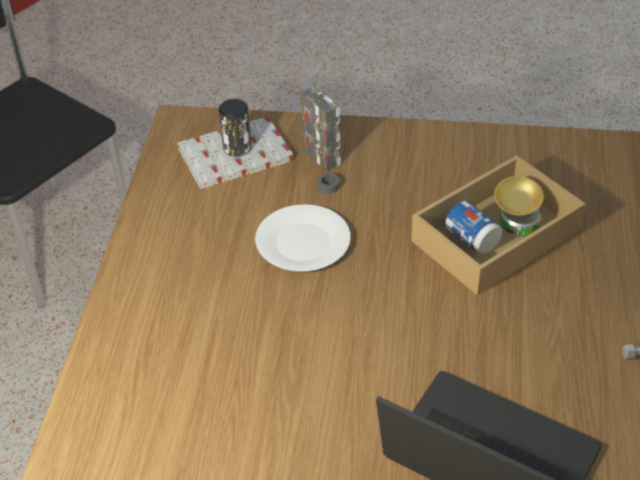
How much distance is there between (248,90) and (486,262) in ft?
6.93

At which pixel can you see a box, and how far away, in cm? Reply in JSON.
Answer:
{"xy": [320, 128], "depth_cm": 237.7}

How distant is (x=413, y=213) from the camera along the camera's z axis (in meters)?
2.34

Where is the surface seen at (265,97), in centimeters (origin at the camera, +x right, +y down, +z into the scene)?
(-20.3, -53.1, 402.4)

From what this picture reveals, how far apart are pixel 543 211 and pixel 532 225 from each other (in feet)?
0.29

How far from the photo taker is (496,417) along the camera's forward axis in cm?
193.6

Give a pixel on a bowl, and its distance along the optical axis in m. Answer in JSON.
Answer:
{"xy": [518, 195], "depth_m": 2.297}

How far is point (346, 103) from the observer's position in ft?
13.08

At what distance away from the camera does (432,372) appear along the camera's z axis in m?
2.03

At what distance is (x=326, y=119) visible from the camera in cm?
233.9

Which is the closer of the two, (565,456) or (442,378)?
(565,456)

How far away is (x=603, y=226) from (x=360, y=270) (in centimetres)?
53.3

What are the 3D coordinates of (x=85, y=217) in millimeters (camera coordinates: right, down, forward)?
(-778, -75, 3580)

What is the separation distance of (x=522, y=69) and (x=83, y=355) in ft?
8.30

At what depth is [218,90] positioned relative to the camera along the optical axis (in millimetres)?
4061

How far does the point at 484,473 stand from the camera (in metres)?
1.72

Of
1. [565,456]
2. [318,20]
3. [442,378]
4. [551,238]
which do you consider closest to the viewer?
[565,456]

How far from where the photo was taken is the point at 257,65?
4170 mm

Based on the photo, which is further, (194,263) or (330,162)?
(330,162)
